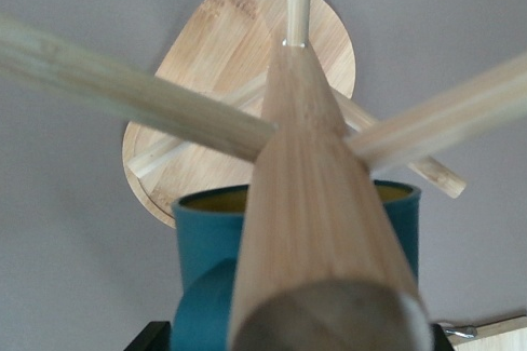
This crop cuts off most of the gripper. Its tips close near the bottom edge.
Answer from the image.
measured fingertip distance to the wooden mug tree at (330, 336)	13 cm
